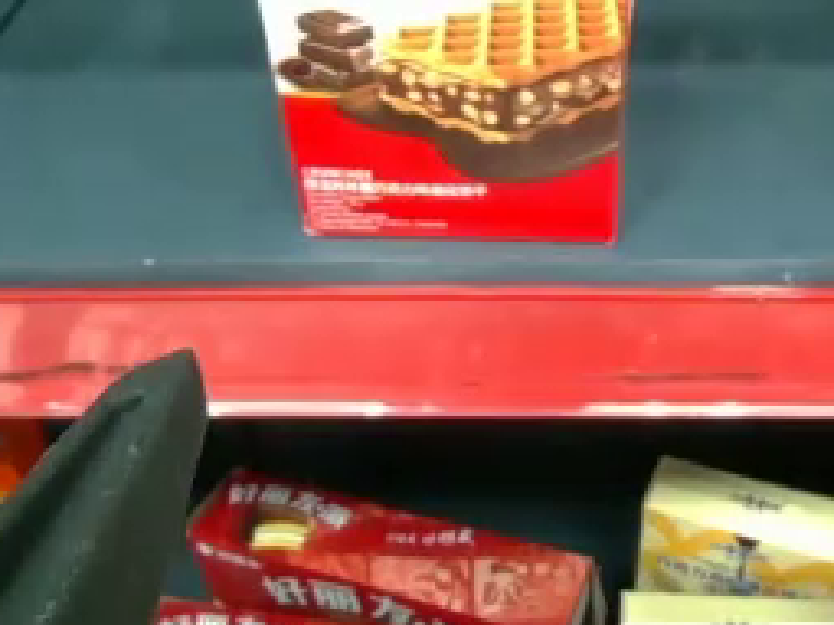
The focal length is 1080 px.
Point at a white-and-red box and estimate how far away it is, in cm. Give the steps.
Pixel: (433, 17)
Endpoints: (266, 39), (629, 39)
Size in the image = 629 - 266 = 363 px
Actual size ~ 10.9 cm
Distance from the camera = focal length * actual size / size in the image = 1080 * 10.9 / 363 = 32.4 cm
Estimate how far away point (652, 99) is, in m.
0.425
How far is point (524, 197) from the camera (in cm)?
35.2
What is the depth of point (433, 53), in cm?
32.4
